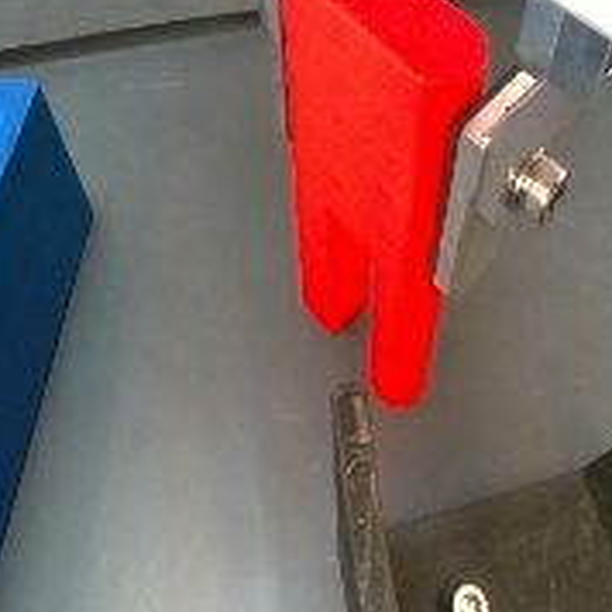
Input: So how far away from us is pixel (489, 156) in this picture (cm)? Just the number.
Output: 10.3
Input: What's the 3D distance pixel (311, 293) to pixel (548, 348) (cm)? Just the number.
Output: 8.6
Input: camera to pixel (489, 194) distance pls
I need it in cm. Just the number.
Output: 11.0
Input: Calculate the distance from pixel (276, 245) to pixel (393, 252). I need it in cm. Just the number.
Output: 9.1
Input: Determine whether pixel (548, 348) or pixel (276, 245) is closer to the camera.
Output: pixel (548, 348)
